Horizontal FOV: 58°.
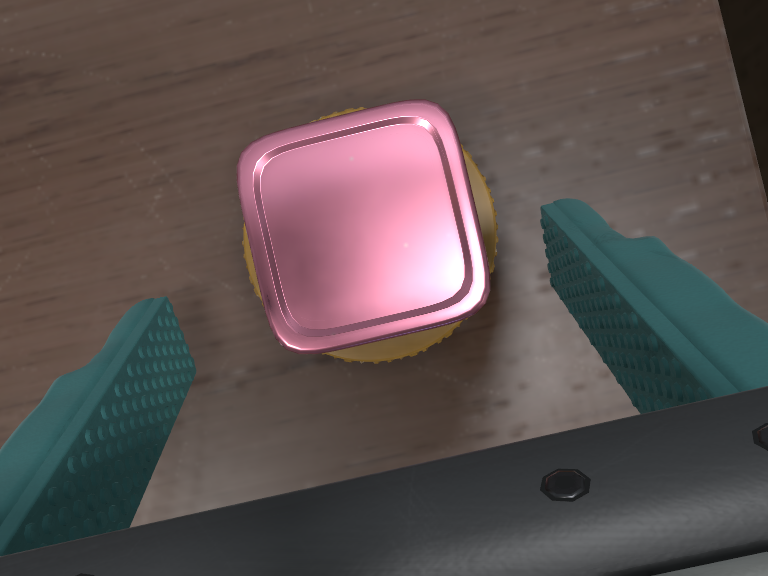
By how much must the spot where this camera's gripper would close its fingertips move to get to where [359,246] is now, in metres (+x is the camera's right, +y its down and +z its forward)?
(-0.002, -0.015, 0.044)

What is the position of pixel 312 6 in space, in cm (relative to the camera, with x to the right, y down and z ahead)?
(-2.8, -11.0, 27.1)

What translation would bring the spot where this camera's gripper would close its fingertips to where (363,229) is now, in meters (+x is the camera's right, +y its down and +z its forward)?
(-0.001, -0.020, 0.044)

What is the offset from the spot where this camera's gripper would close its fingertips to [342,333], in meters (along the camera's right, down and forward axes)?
(-0.008, 0.014, 0.043)

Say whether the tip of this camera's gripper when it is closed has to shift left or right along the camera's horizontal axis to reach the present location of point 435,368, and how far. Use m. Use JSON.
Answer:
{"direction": "right", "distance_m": 0.026}

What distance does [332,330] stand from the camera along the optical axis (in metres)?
0.230

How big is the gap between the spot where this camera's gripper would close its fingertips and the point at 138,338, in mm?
58

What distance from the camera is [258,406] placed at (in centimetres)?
27.1

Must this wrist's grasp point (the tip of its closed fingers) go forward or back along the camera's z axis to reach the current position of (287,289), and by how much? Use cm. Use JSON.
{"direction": "forward", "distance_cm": 4.6}

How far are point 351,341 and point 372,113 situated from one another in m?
0.076

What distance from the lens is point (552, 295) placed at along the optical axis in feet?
0.869

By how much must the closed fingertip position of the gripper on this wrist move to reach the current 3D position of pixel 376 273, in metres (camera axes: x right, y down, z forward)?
(0.003, -0.006, 0.044)

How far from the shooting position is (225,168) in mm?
273

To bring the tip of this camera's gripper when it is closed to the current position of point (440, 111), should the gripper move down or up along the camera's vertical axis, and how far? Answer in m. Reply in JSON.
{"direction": "up", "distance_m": 0.059}

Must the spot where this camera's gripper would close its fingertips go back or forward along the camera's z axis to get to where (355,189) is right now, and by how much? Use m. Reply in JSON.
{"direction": "forward", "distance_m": 0.044}

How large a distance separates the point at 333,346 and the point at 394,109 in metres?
0.081

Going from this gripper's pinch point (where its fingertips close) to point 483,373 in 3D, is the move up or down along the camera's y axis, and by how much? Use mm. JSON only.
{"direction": "down", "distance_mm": 32}

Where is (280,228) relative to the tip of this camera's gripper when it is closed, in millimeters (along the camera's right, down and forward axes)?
(-29, -21, 46)

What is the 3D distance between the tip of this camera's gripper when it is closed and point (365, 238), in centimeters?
4.7

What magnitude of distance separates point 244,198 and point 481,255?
0.081 m
